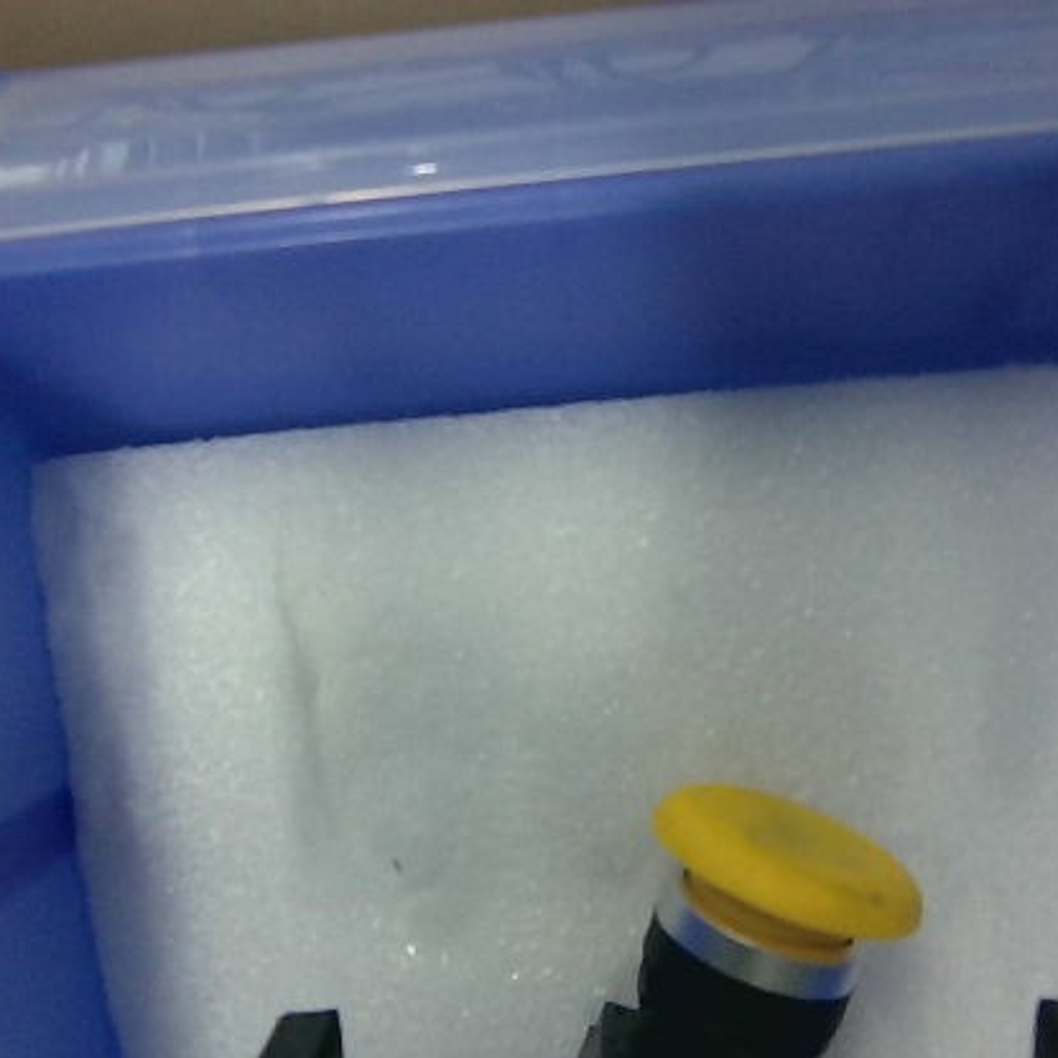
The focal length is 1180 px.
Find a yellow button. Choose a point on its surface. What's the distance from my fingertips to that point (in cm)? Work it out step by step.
Where the fingertips would meet: at (680, 1040), depth ≈ 16.0 cm
Yellow button: at (771, 852), depth ≈ 15.4 cm
Ahead = object depth - fingertip depth = 15.4 - 16.0 = -0.6 cm
Right of the fingertips ≈ 1.1 cm
Down from the fingertips ≈ -2.7 cm
Total distance = √(ahead² + right² + down²) = √((-0.6)² + 1.1² + (-2.7)²) = 3.0 cm
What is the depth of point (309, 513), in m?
0.182
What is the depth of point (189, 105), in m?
0.151
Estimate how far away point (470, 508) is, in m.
0.182
